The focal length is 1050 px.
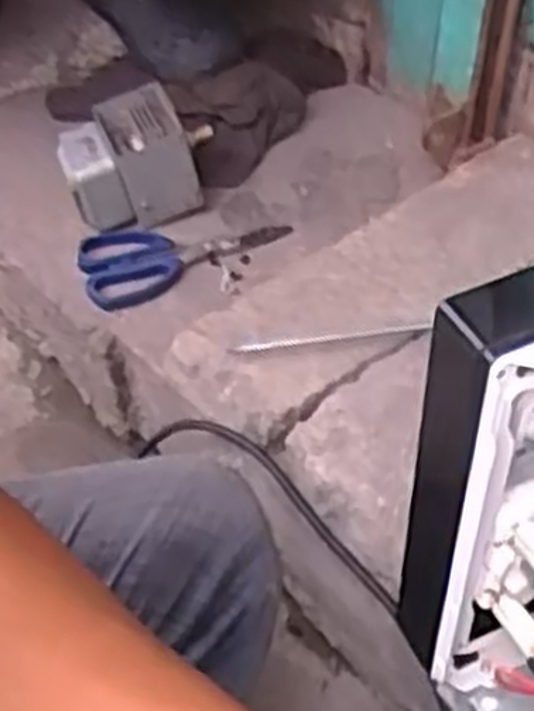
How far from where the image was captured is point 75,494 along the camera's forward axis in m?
0.595

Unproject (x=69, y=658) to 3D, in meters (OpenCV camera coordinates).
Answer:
(-0.074, 0.113, 0.389)

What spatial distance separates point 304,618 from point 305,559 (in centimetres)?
9.5

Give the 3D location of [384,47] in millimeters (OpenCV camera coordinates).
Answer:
(113, -298, 1015)

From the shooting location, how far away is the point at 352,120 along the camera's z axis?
1.009m

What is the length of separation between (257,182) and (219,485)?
0.396 metres

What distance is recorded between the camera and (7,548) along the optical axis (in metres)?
0.399

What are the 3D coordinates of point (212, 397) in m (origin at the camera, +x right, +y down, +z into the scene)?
(-0.038, 0.029, 0.727)

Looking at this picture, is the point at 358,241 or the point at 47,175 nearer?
the point at 358,241

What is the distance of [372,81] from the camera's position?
104.6 centimetres

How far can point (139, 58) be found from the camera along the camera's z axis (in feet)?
3.343

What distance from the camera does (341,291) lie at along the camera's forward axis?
0.782 metres

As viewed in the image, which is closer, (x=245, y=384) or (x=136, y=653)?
(x=136, y=653)

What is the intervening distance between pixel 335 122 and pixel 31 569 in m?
0.695

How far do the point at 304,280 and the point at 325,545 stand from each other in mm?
209

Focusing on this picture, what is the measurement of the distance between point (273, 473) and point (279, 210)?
0.946 ft

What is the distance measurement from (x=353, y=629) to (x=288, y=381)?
0.597 feet

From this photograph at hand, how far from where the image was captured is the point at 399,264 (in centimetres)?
79.6

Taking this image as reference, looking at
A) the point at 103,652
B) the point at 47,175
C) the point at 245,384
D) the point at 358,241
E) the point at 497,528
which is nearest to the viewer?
the point at 103,652

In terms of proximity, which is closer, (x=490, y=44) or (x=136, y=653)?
(x=136, y=653)

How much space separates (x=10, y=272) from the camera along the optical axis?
0.891 meters

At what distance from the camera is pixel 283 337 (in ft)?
2.390

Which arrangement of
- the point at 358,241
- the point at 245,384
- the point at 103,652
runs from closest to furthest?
1. the point at 103,652
2. the point at 245,384
3. the point at 358,241
